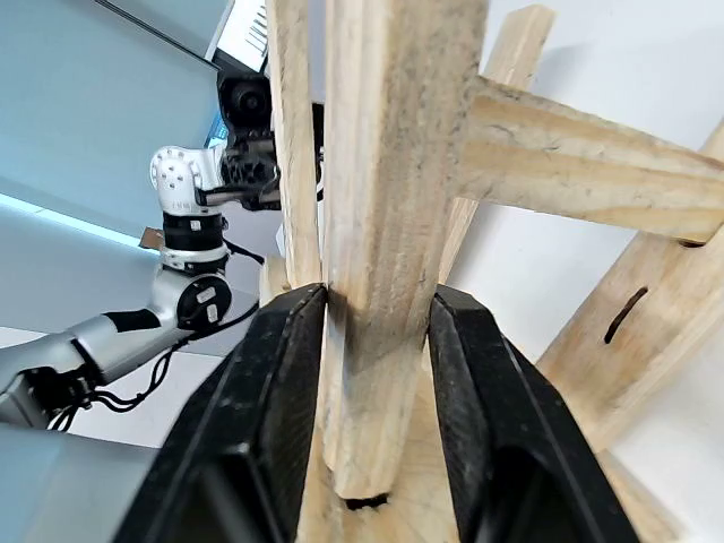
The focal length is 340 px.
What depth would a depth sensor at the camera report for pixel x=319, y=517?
Roughly 10.8 centimetres.

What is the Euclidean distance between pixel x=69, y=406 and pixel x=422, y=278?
44.0 centimetres or so.

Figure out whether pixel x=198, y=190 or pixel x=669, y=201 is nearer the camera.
Pixel x=669, y=201, I think.

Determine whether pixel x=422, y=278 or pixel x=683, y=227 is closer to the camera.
The nearer one is pixel x=422, y=278.

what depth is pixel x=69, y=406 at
35.3 centimetres.

